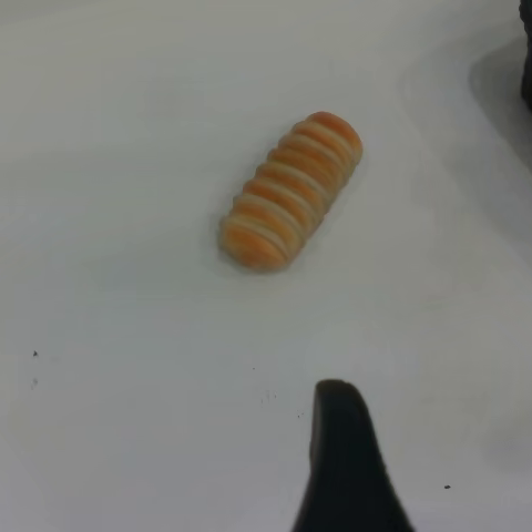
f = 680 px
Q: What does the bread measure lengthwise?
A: Around 143 mm.
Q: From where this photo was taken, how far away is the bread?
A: Around 501 mm.
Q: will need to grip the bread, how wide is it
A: Around 64 mm.
